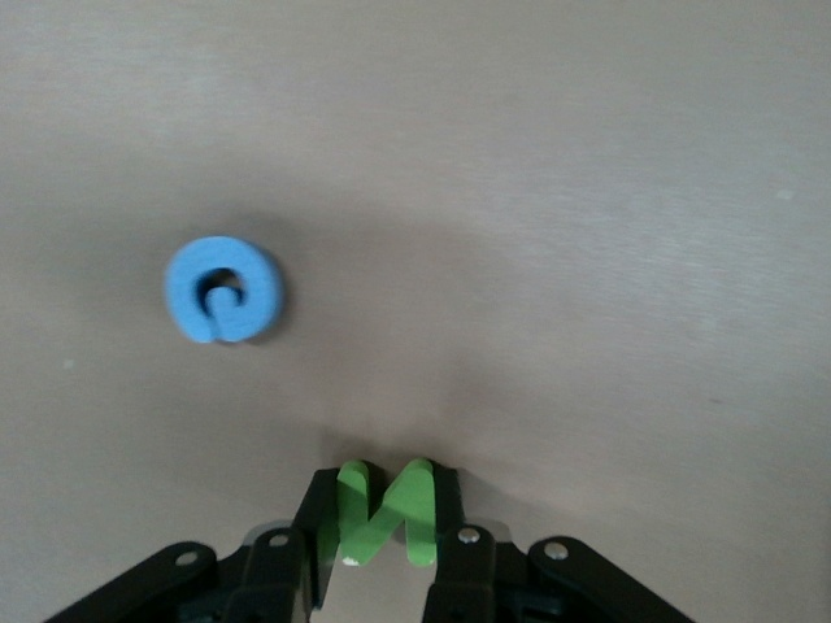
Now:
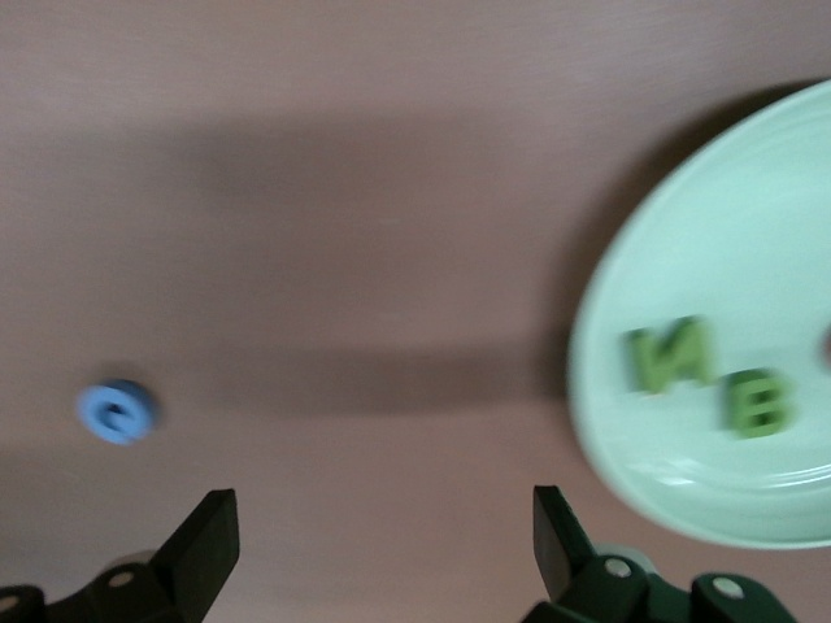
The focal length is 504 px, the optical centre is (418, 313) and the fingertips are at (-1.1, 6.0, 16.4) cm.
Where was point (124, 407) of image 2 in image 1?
[249, 281]
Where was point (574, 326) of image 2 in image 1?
out of view
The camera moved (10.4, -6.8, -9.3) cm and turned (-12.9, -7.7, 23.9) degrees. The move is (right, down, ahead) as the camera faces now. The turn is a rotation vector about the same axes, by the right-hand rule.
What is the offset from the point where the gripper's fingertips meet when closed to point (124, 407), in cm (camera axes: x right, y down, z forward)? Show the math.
Same point in image 1: (249, 281)
Lens distortion: small
Corrected for the turn = (249, 281) rotated by (12.9, 7.7, -23.9) degrees = (295, 228)
Parallax in y = 228 - 407 = -179 px
Pixels from centre = 228 - 313 = -85 px
Depth = (focal length * move down - pixels from centre * move ahead) / parallax = (504 * (-6.8) - (-85) * (-9.3)) / (-179) = (-3427.2 - 790.5) / (-179) = -4217.7 / (-179) = 23.6 cm
Right of the camera = (x - centre x) * depth / focal length = (124 - 418) * 23.6 / 504 = -13.8 cm
Down from the camera = (y - centre y) * depth / focal length = (407 - 313) * 23.6 / 504 = 4.4 cm
From the fingertips = (right, down, depth) - fingertips = (-13.8, 4.4, 23.6) - (-1.1, 6.0, 16.4) = (-12.7, -1.6, 7.2) cm
Between the fingers? no
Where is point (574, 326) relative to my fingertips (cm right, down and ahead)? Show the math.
Same point in image 1: out of view, so can't triangulate
Estimated depth: about 21.7 cm
Right of the camera = (x - centre x) * depth / focal length = (574 - 418) * 21.7 / 504 = 6.7 cm
Down from the camera = (y - centre y) * depth / focal length = (326 - 313) * 21.7 / 504 = 0.6 cm
From the fingertips = (right, down, depth) - fingertips = (6.7, 0.6, 21.7) - (-1.1, 6.0, 16.4) = (7.8, -5.4, 5.3) cm
Between the fingers? no
